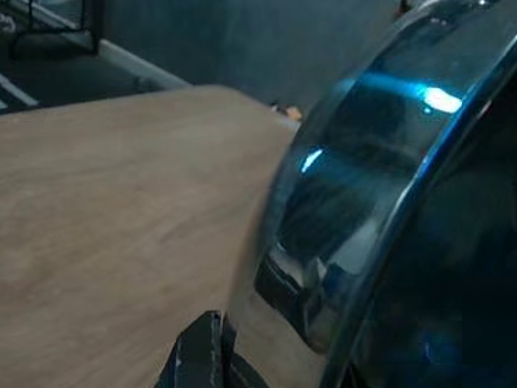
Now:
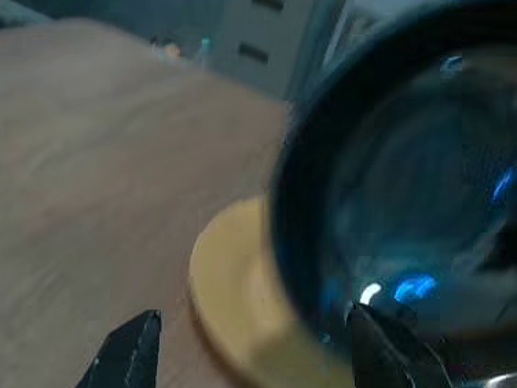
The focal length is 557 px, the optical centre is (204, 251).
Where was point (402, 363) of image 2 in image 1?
on the gripper
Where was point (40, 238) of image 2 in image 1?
[157, 318]
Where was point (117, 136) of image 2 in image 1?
[243, 211]
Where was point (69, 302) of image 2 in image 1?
out of view
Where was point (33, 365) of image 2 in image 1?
out of view
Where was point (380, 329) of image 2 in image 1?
on the gripper
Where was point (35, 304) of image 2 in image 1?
out of view
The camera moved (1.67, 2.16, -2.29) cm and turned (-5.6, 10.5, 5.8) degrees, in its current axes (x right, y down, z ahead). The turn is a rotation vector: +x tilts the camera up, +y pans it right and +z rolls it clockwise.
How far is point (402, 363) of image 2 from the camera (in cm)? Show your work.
Match in image 1: it moves with the camera, so can't triangulate
Estimated depth ~ 8.3 cm
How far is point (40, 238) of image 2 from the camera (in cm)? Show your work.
Match in image 1: (157, 318)
Lens distortion: small
Corrected for the turn = (157, 318) rotated by (5.6, -10.5, -5.8) degrees = (57, 274)
Parallax in y = 274 - 238 = 36 px
Pixels from centre = 274 - 251 = 23 px
Depth = (focal length * move down - pixels from centre * move ahead) / parallax = (557 * 2.16 - 23 * (-2.29)) / 36 = (1203.12 - (-52.67)) / 36 = 1255.79 / 36 = 34.9 cm
